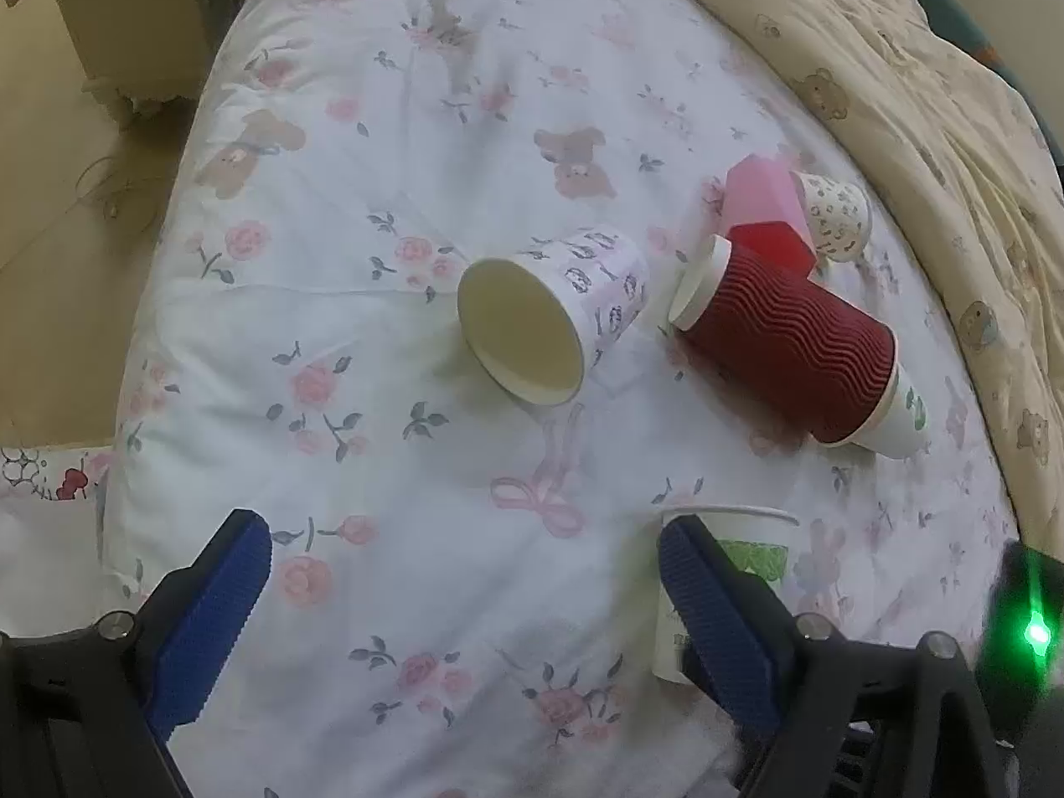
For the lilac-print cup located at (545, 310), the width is 6.0 centimetres.
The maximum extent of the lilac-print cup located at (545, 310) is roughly 8.7 centimetres.
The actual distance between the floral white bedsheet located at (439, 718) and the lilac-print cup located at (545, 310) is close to 17.5 centimetres.
